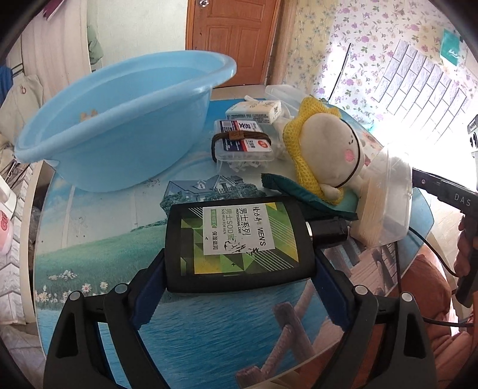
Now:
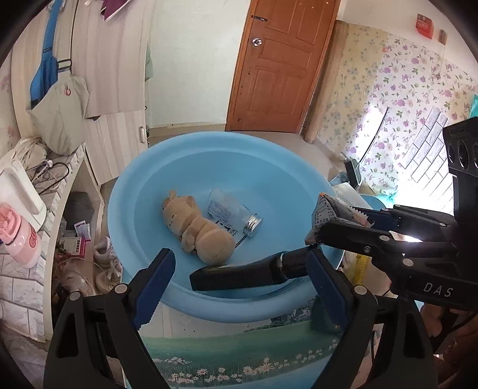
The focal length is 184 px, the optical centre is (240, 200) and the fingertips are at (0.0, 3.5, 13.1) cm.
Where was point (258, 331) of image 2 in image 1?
[148, 229]
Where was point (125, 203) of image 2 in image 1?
[37, 129]
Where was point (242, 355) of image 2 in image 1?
[127, 262]
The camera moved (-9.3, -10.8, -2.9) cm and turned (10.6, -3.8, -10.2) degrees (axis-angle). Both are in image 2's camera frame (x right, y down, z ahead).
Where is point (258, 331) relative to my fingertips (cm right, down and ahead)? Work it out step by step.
Match in image 1: (148, 229)
Lens distortion: too large to triangulate
Depth by eye ≈ 16.4 cm
Right of the camera ≈ 2.0 cm
Down from the camera ≈ 14.4 cm
From the fingertips = (right, down, depth) - fingertips = (2.0, 14.4, 16.4) - (0.0, 3.5, 13.1) = (2.0, 10.9, 3.3) cm
Is that point where the fingertips would close? no
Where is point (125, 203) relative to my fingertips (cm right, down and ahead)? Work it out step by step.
Match in image 1: (37, 129)
Lens distortion: too large to triangulate
Depth by eye ≈ 15.6 cm
Right of the camera ≈ -11.2 cm
Down from the camera ≈ 0.3 cm
From the fingertips = (right, down, depth) - fingertips = (-11.2, 0.3, 15.6) - (0.0, 3.5, 13.1) = (-11.2, -3.2, 2.5) cm
Is that point where the fingertips would close? no
